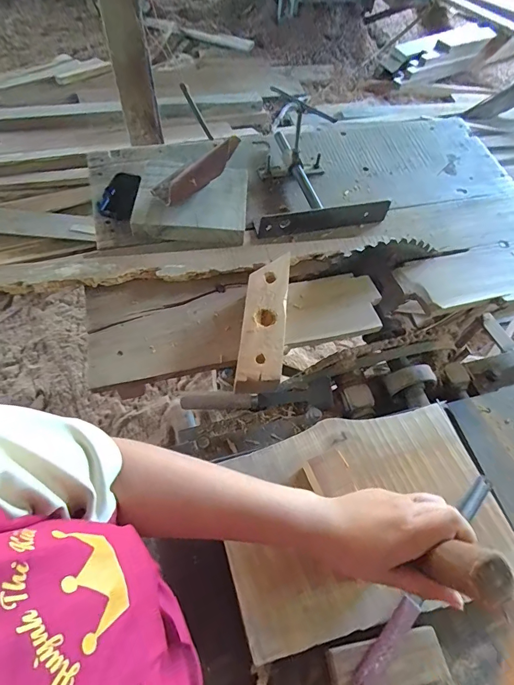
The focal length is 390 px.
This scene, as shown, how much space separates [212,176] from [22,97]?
2297mm

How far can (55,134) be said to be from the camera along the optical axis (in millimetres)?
2193

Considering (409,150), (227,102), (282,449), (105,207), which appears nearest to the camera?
(282,449)

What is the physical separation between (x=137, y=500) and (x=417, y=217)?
732mm

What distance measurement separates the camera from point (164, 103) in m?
2.17

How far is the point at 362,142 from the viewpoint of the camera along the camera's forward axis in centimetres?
90.0

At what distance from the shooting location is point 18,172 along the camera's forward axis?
6.521 ft

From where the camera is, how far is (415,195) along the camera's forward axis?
81.7 cm

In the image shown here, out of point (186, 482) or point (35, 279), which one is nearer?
point (186, 482)

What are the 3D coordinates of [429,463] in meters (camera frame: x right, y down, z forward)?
(0.245, 0.171, 0.551)

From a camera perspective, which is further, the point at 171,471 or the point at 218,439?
the point at 218,439

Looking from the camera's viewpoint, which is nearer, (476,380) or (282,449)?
(282,449)

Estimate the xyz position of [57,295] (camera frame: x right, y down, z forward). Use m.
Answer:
(-0.845, -0.200, 1.645)

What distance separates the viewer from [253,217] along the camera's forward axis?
746 mm

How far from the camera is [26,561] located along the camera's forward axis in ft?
0.64

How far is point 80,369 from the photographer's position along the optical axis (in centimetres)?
143.2

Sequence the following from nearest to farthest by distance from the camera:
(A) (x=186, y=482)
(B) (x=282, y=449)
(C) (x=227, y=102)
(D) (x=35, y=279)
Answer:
(A) (x=186, y=482)
(B) (x=282, y=449)
(D) (x=35, y=279)
(C) (x=227, y=102)

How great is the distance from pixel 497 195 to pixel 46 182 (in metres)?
1.95

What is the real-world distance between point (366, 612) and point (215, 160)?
696 mm

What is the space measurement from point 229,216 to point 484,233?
506mm

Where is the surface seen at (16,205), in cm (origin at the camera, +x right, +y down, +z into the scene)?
(-117.4, -67.1, 190.1)

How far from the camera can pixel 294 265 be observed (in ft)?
2.21

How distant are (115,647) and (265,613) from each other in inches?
11.79
